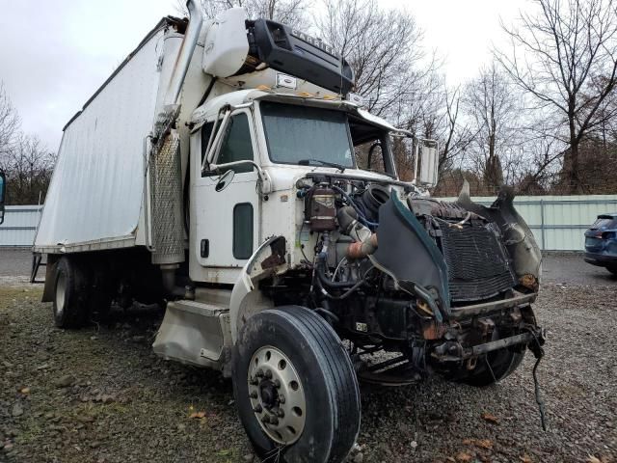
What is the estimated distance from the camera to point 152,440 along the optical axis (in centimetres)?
379

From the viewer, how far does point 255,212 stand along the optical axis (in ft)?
14.2

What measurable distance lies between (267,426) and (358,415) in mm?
676

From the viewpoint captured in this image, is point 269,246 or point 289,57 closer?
point 269,246

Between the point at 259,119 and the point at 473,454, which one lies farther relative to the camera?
the point at 259,119

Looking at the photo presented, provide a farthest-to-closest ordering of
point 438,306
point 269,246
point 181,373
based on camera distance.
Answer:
point 181,373
point 269,246
point 438,306

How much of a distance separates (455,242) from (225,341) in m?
2.02

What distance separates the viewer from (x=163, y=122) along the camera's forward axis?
502 centimetres

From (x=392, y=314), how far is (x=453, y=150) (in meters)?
24.7

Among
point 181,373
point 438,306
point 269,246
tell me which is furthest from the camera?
point 181,373

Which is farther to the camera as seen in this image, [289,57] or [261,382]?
[289,57]

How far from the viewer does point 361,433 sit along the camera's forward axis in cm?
384

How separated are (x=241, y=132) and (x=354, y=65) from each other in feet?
60.7

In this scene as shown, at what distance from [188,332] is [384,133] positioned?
2.92 metres

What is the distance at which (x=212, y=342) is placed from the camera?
4359 millimetres

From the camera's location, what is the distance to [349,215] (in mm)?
3842

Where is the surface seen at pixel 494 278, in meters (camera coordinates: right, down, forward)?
(1.36, 0.34, 3.71)

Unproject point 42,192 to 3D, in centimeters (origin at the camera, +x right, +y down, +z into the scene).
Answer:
(-1524, -224, 2903)

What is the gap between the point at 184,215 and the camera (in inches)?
206

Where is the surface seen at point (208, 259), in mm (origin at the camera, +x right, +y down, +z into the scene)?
(-962, 274, 4879)

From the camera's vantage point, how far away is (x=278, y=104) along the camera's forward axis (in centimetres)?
457

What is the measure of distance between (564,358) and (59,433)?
17.0 ft

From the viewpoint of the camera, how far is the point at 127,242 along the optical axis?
17.7ft
